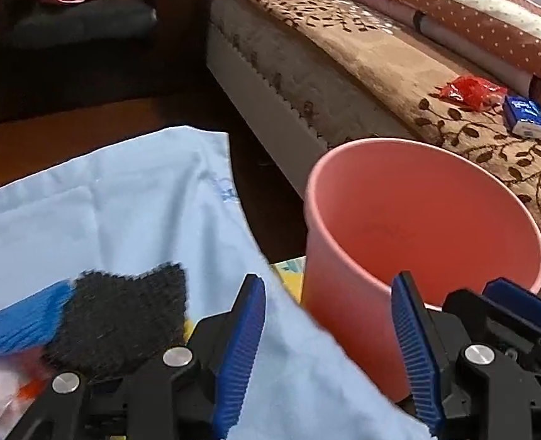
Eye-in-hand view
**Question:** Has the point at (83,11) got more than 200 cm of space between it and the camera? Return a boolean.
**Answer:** False

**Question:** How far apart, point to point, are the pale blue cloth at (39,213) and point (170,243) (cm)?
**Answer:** 12.3

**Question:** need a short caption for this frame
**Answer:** A gripper works over a pale blue cloth beside a pinkish-red tub.

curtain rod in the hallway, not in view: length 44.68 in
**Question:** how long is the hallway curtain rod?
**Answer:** The hallway curtain rod is 44.68 in long.

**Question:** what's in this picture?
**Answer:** Black and blue gripper fingers are in front of a light blue cloth with dark and blue items on it, next to a pinkish-red tub and a seat or bed with a brown leaf-patterned cover.

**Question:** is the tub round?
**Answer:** Yes, the tub has a round rim.

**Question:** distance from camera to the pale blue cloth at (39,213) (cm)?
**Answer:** 29.1

